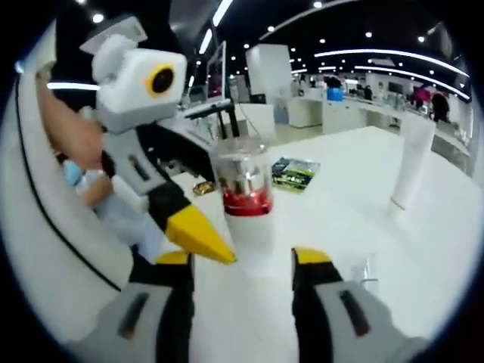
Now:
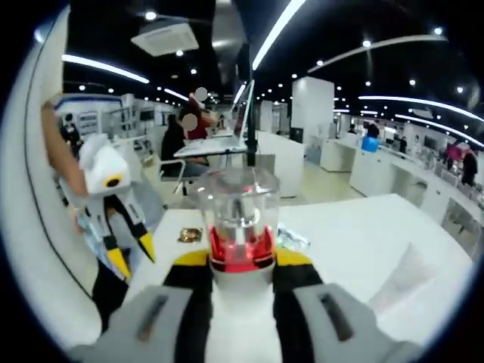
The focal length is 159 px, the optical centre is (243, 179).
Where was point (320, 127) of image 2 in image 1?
[281, 89]
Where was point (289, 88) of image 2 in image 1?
[242, 59]
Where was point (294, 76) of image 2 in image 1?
[246, 45]
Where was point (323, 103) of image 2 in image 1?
[279, 67]
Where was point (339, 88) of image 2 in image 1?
[293, 49]
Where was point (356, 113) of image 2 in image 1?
[314, 70]
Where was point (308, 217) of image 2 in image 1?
[305, 148]
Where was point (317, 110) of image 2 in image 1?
[275, 73]
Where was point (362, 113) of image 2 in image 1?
[320, 69]
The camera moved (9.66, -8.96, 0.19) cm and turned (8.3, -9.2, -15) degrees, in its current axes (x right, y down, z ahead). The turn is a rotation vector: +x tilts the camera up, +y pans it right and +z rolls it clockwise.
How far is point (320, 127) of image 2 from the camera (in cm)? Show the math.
Same point in image 1: (281, 89)
Lens distortion: too large to triangulate
Depth ~ 354.9 cm
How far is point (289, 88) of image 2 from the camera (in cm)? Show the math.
Same point in image 1: (242, 59)
Lens distortion: too large to triangulate
Depth ~ 470.0 cm
